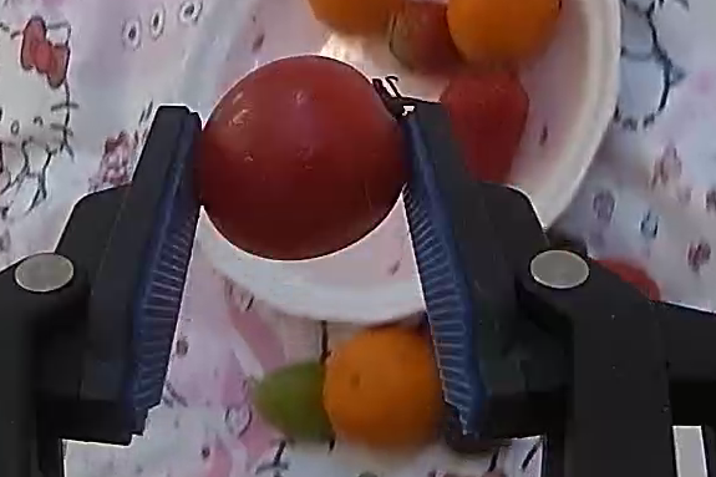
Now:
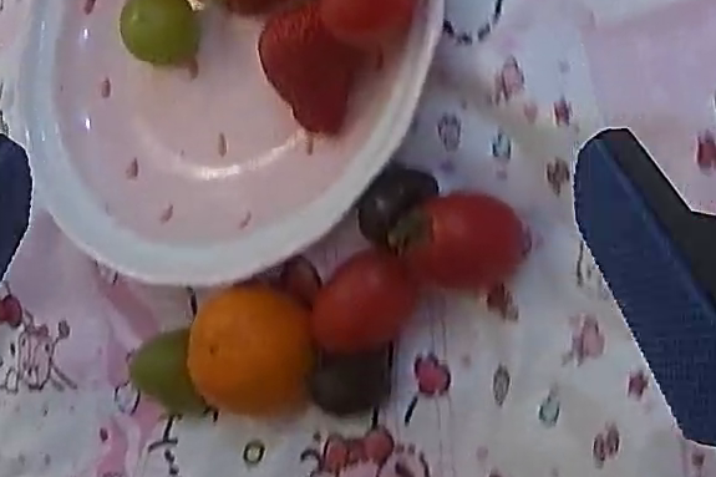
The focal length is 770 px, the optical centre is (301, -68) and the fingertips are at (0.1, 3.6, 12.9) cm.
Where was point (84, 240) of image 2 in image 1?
[224, 266]
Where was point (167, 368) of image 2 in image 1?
[298, 394]
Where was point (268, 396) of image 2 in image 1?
[395, 431]
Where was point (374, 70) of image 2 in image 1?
[537, 142]
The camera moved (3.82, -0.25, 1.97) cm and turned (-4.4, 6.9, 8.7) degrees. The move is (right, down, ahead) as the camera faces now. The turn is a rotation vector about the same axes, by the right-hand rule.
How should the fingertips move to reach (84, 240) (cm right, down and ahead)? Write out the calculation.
Match in image 1: (224, 266)
Lens distortion: too large to triangulate
Depth by eye ≈ 26.6 cm
Right of the camera ≈ -8.2 cm
Down from the camera ≈ 11.7 cm
From the fingertips = (right, down, depth) - fingertips = (-8.2, 11.7, 26.6) - (0.1, 3.6, 12.9) = (-8.3, 8.1, 13.7) cm
Between the fingers? no
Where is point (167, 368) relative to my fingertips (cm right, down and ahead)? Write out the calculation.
Match in image 1: (298, 394)
Lens distortion: too large to triangulate
Depth by eye ≈ 23.0 cm
Right of the camera ≈ -4.6 cm
Down from the camera ≈ 14.9 cm
From the fingertips = (right, down, depth) - fingertips = (-4.6, 14.9, 23.0) - (0.1, 3.6, 12.9) = (-4.7, 11.3, 10.1) cm
Between the fingers? no
